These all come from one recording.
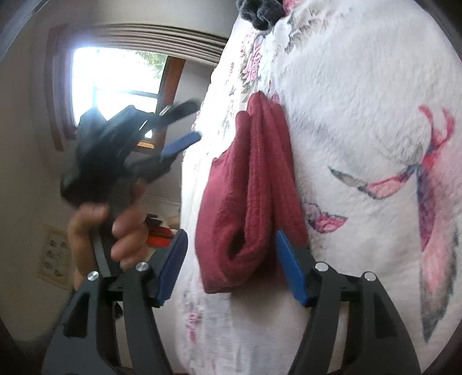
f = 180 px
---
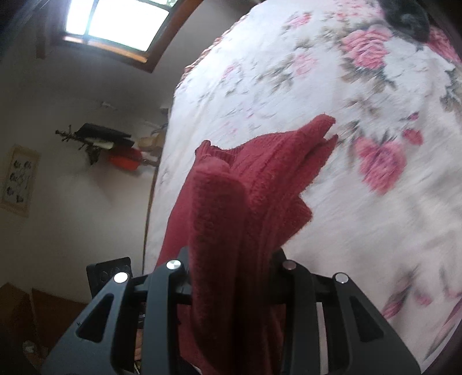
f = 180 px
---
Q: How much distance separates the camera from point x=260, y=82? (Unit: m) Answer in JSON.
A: {"estimate_m": 0.456}
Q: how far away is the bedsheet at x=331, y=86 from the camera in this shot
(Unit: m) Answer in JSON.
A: {"estimate_m": 0.259}
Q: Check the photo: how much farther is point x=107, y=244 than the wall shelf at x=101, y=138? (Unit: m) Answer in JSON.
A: {"estimate_m": 0.268}
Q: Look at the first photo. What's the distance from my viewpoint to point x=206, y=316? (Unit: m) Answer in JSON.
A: {"estimate_m": 0.300}
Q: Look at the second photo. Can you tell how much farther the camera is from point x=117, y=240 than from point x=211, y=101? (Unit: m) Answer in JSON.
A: {"estimate_m": 1.265}
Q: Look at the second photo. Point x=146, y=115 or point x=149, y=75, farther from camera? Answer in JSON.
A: {"estimate": "point x=146, y=115"}
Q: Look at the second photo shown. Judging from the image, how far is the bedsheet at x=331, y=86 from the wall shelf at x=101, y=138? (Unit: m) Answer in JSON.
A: {"estimate_m": 2.199}
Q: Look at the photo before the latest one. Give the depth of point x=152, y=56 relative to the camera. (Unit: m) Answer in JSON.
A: {"estimate_m": 1.337}
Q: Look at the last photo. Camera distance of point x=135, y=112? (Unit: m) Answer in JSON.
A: {"estimate_m": 2.218}
